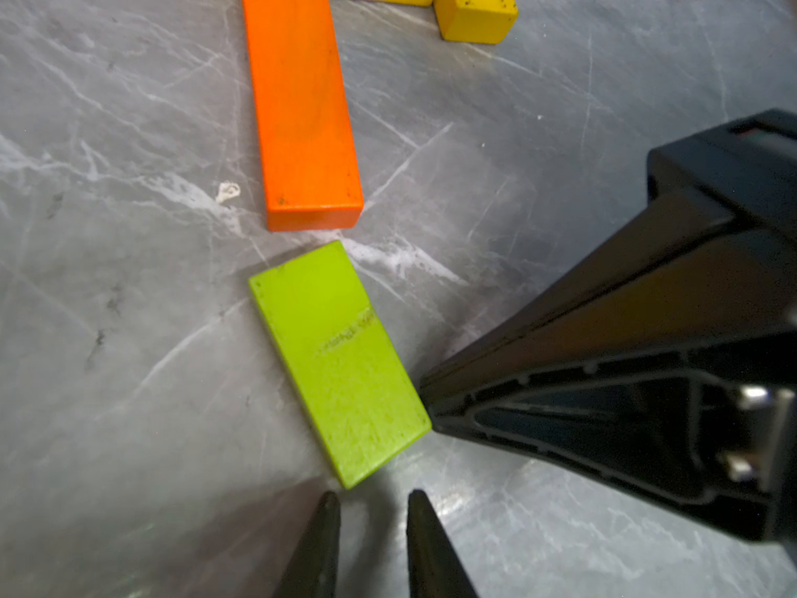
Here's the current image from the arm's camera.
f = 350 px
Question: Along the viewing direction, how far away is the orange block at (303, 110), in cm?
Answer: Depth: 11.0 centimetres.

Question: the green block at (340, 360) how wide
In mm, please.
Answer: That'd be about 29 millimetres.

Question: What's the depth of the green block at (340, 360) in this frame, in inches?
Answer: 3.9 inches.

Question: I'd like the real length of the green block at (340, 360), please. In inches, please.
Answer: Around 2.3 inches, longest side.

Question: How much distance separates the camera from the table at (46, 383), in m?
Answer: Close to 0.089 metres.

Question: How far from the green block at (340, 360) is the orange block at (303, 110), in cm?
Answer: My estimate is 7.3 centimetres.

